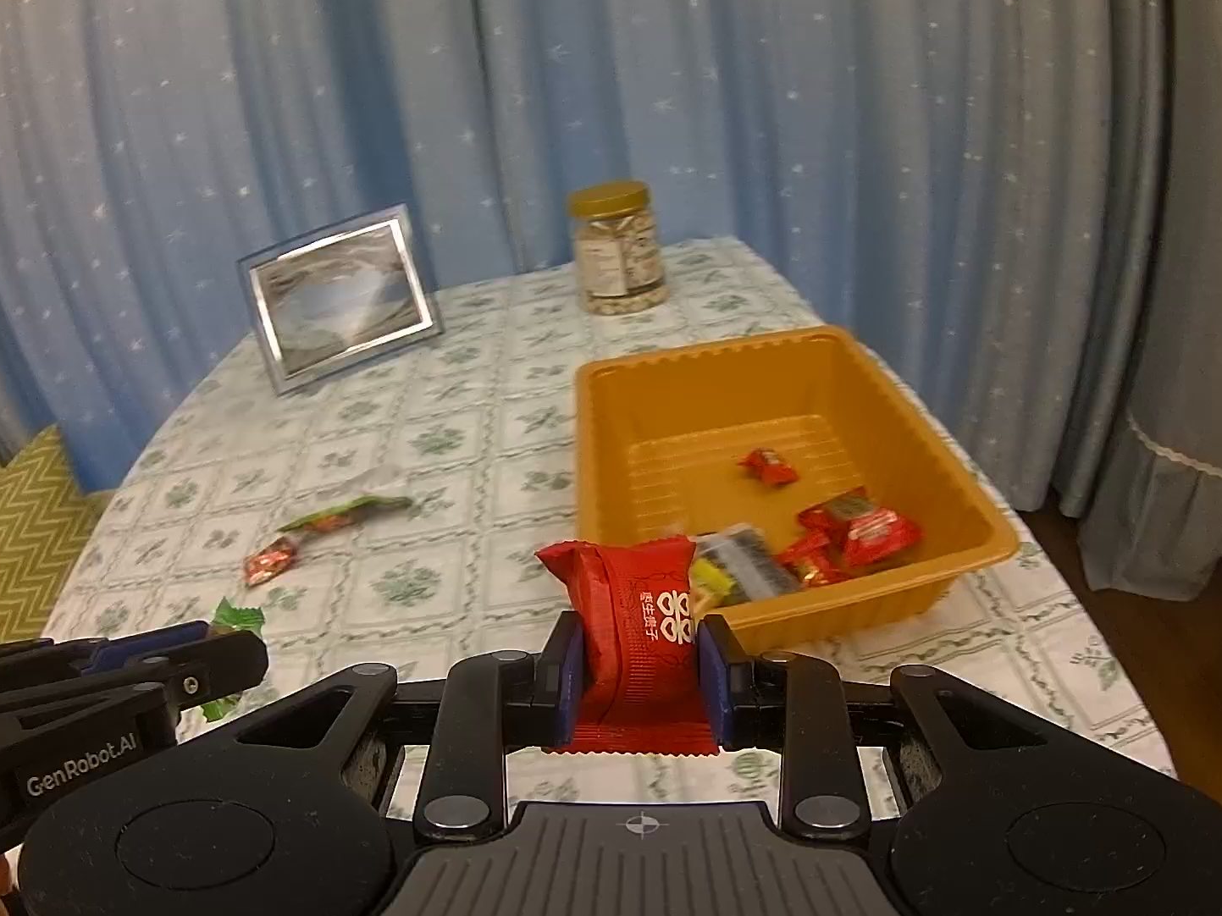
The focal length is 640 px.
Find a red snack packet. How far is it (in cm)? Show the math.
Pixel: (639, 612)
Opposite edges: (619, 547), (634, 754)
Apparent span = sqrt((634 - 619)^2 + (754 - 547)^2) = 208 px
True span: about 4.8 cm
Depth = focal length * true span / apparent span = 640 * 4.8 / 208 = 14.8 cm
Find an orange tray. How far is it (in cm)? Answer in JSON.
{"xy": [974, 523], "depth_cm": 29.8}
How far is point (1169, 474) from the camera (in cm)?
95.7
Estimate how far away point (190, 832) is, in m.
0.04
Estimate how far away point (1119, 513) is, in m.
1.11
